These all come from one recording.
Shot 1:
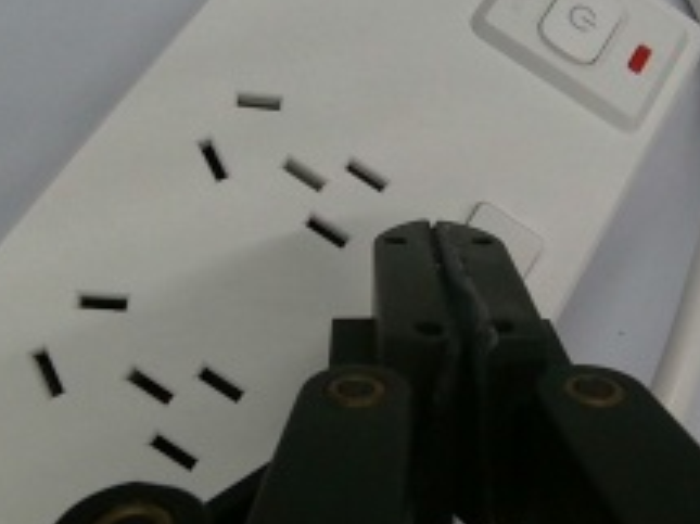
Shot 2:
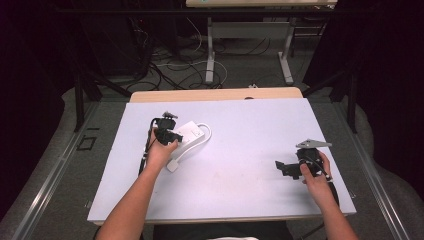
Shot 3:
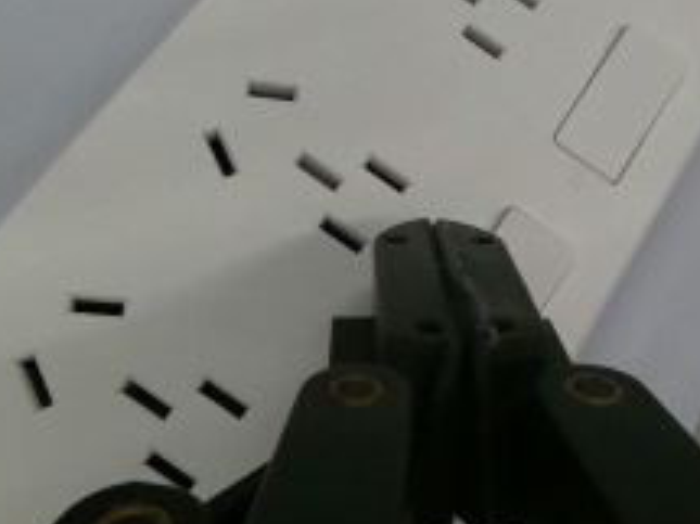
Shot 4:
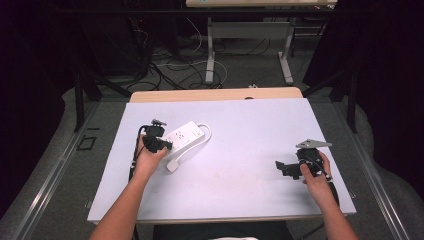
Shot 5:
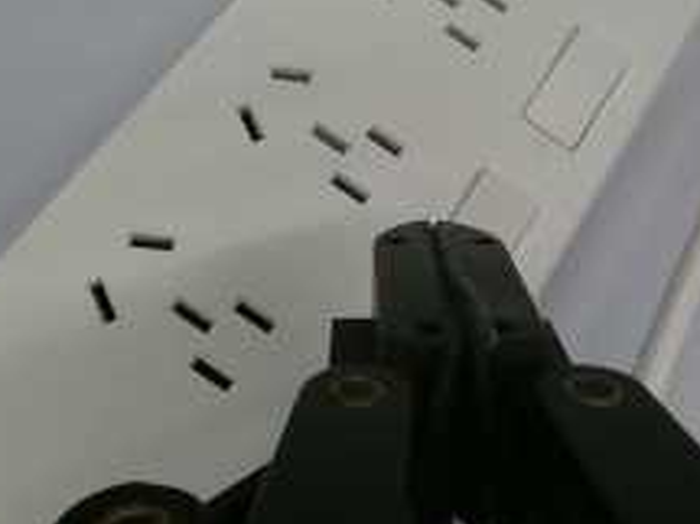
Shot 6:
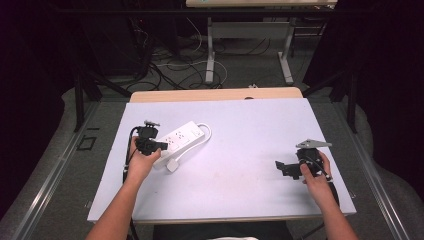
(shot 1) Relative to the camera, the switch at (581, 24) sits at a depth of fourteen centimetres.
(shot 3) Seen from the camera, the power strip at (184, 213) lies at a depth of eleven centimetres.
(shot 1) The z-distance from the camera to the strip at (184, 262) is twelve centimetres.
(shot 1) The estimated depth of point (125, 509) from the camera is six centimetres.
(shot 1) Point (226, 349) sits twelve centimetres from the camera.
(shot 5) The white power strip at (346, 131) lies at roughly fourteen centimetres from the camera.
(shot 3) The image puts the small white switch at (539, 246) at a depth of twelve centimetres.
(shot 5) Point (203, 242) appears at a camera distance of thirteen centimetres.
